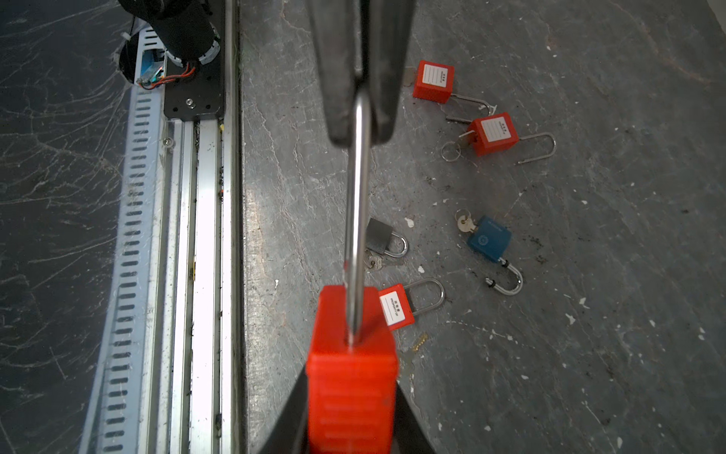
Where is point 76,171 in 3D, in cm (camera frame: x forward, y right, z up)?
(30.2, -32.0, 6.2)

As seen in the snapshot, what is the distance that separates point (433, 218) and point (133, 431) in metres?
0.366

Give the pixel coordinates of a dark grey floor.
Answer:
(589,354)

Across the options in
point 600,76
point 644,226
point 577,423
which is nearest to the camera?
point 577,423

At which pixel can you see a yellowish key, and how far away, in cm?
[420,341], 26.8 cm

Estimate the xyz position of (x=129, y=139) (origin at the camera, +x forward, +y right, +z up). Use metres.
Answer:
(0.313, -0.267, 0.101)

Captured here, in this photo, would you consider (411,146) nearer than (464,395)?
No

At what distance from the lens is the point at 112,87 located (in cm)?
33.0

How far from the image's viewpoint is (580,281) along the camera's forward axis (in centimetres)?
28.8

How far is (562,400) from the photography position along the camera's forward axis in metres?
0.260

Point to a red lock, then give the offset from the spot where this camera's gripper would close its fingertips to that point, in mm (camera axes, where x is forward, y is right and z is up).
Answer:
[352, 377], offset (-38, 2, 19)

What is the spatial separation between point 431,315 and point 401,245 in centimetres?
7.7

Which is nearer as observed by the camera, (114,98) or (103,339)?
(103,339)

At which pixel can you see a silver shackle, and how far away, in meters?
(358, 197), 0.056 meters

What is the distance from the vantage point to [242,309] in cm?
27.7

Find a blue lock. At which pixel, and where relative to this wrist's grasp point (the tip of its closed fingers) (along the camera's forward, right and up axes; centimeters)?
[489,237], offset (18.8, 15.8, 3.9)

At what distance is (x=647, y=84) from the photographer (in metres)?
0.350

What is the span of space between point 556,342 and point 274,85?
438 mm

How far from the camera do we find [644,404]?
26.1cm

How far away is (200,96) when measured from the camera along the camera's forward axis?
32.2 centimetres

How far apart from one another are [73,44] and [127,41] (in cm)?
7.2

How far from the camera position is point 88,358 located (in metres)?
0.257

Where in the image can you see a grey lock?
(379, 235)
